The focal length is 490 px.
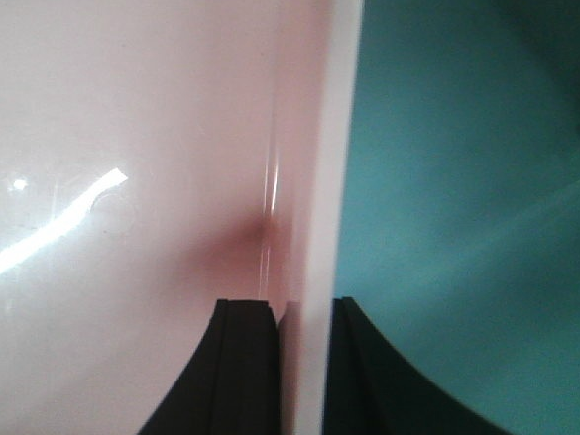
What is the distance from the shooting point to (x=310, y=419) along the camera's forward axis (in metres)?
0.077

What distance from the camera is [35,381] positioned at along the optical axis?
0.556 ft

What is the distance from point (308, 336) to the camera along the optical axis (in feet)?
0.299

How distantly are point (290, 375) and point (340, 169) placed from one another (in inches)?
1.87

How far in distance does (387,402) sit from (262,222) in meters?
0.110

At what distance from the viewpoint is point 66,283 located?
0.169 meters

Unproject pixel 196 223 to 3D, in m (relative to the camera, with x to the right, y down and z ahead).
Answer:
(-0.033, 0.002, 0.172)

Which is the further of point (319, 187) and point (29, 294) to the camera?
point (29, 294)

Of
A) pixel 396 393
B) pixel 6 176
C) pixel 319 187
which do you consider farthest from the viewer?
pixel 6 176

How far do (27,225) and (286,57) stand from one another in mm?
103

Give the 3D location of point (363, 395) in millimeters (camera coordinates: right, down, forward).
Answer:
(12, 29, 80)

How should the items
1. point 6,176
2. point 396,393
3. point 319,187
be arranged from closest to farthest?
point 396,393
point 319,187
point 6,176

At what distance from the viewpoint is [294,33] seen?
0.151 metres

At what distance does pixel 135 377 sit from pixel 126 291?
0.100 ft

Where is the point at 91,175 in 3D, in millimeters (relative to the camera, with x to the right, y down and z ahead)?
(-66, -14, 163)

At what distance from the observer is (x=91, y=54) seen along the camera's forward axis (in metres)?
0.160

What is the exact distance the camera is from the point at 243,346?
0.094 meters

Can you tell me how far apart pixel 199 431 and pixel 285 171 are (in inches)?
4.09

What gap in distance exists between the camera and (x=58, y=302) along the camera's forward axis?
16.9 cm

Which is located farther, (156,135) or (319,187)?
(156,135)

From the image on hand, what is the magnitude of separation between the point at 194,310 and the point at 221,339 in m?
0.082

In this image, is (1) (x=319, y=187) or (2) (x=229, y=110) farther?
(2) (x=229, y=110)

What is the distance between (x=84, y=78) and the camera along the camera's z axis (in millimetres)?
160
